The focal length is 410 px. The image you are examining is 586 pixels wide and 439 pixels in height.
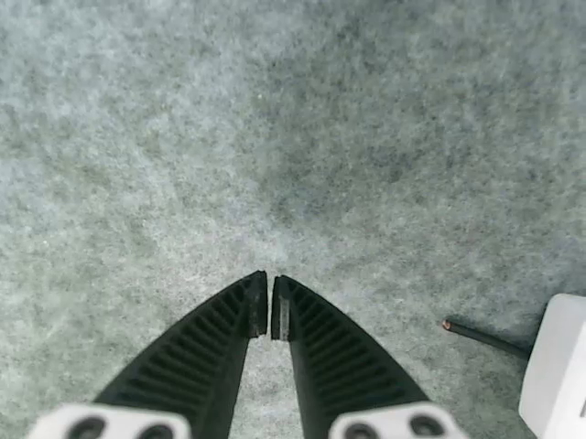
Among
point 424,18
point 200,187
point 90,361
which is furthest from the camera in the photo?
point 90,361

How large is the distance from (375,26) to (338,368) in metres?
0.09

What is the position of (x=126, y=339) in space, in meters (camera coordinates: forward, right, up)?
(0.158, -0.067, -0.046)

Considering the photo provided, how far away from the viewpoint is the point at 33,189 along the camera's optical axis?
137 millimetres

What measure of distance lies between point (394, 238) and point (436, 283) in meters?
0.02

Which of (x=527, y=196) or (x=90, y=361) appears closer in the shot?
(x=527, y=196)

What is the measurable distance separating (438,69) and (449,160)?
1.08 inches

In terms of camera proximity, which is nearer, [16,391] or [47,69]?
[47,69]

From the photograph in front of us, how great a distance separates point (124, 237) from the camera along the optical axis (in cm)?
14.2

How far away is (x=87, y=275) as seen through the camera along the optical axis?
0.15 metres

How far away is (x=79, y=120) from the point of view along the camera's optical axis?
0.421 ft

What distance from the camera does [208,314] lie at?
10.5cm

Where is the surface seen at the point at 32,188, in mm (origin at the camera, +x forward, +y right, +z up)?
(137, -89, 10)

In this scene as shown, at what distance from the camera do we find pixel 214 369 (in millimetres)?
87

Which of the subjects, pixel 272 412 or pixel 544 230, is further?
pixel 272 412

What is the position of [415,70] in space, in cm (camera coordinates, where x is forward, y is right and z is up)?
(11.9, 3.3, 4.3)

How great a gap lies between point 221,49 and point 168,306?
3.59 inches

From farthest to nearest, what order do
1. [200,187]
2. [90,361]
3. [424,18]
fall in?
[90,361] > [200,187] > [424,18]

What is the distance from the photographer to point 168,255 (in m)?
0.14

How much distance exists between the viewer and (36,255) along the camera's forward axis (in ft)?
0.48

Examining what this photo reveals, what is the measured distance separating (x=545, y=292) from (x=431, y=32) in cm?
9.5

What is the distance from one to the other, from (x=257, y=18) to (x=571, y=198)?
0.11 meters

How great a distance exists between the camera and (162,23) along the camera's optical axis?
0.12m
